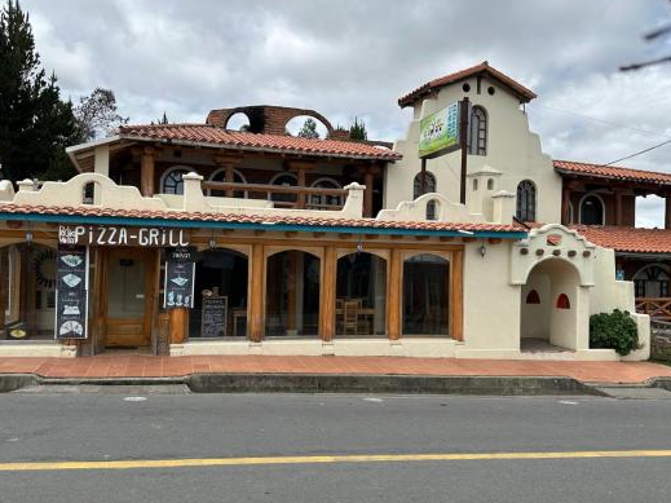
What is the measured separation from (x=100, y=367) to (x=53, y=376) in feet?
3.47

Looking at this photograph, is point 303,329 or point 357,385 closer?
point 357,385

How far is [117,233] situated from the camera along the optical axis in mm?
13186

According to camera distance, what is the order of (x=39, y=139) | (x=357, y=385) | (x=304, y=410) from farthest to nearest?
1. (x=39, y=139)
2. (x=357, y=385)
3. (x=304, y=410)

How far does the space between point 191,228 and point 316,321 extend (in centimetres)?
361

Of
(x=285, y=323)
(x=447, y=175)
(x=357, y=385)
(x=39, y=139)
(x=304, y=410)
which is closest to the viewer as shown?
(x=304, y=410)

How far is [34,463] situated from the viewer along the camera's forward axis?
21.0 ft

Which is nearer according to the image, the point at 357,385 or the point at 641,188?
the point at 357,385

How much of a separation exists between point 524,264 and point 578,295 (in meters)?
1.87

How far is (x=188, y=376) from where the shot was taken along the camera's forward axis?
38.8 ft

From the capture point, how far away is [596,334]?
56.3 feet

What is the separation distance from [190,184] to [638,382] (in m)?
10.5

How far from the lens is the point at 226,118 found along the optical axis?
20580 mm

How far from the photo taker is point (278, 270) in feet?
49.5

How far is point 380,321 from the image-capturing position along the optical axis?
15633 mm

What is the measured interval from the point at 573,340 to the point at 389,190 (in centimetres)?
651

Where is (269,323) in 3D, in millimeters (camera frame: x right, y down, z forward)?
(-1501, 1647, 14876)

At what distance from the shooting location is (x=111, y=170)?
18.8 metres

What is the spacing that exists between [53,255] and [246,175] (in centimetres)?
582

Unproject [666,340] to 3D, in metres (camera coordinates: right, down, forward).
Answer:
(8.92, 2.40, 17.79)

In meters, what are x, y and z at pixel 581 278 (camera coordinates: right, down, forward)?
(6.30, 0.70, 16.89)

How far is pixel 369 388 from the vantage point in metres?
12.4
